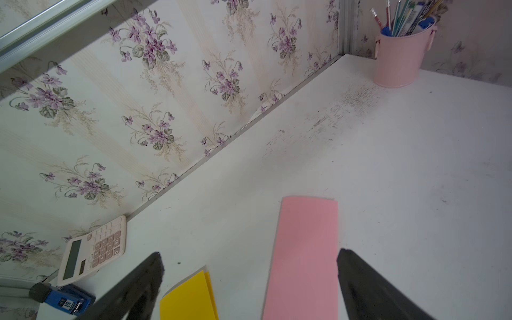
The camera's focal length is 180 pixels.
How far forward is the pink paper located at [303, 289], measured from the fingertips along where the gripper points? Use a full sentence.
The gripper's remaining advance to be level with the pink paper located at [303, 289] is 4.0 inches.
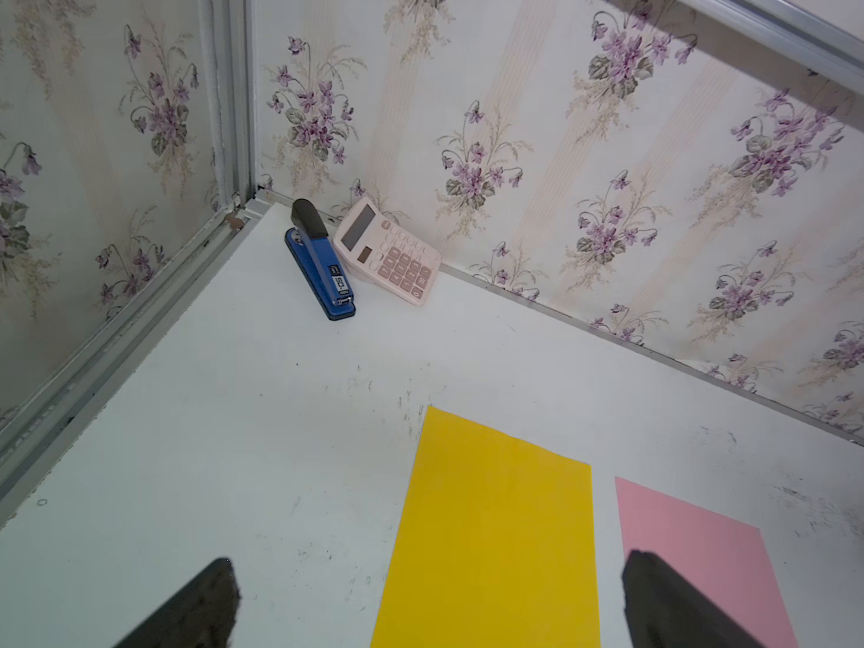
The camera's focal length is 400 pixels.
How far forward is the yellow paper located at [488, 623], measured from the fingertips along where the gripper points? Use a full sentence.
The gripper's remaining advance to be level with the yellow paper located at [488, 623] is 5.8 inches.
